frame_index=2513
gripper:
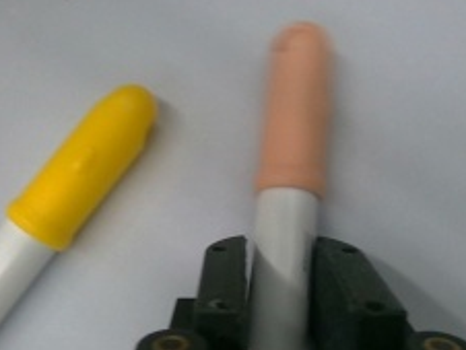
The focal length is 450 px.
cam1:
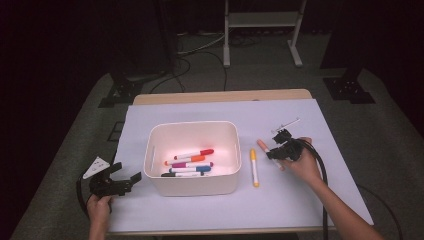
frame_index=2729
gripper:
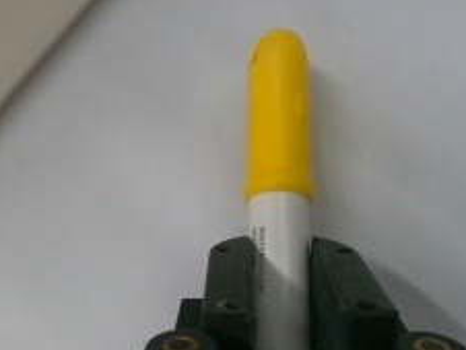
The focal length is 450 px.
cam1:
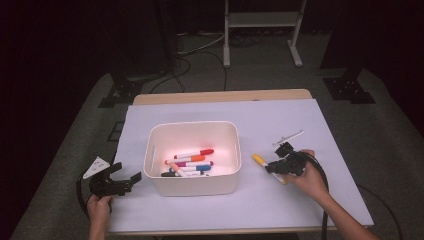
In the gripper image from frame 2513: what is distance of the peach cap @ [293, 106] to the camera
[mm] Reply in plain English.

The estimated depth of the peach cap @ [293, 106] from the camera is 116 mm.

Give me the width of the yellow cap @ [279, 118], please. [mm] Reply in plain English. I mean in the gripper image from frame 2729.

For the yellow cap @ [279, 118], the width is 13 mm.

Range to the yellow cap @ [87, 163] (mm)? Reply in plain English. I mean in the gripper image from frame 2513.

The yellow cap @ [87, 163] appears at a camera distance of 112 mm.

